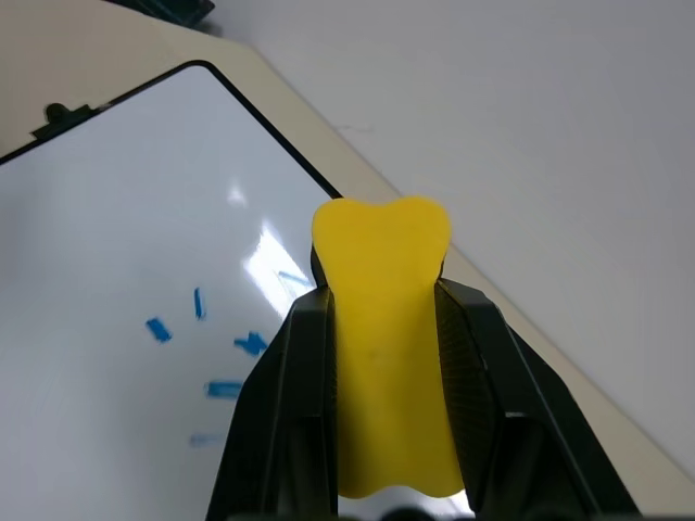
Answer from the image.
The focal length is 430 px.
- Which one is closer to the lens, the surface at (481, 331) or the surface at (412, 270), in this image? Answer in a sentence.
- Of the surface at (481, 331) and the surface at (412, 270), the one in front from the camera's view is the surface at (481, 331).
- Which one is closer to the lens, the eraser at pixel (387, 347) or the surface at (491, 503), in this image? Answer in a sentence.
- Of the eraser at pixel (387, 347) and the surface at (491, 503), the one in front from the camera's view is the surface at (491, 503).
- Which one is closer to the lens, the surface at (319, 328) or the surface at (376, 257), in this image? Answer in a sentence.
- Of the surface at (319, 328) and the surface at (376, 257), the one in front from the camera's view is the surface at (319, 328).
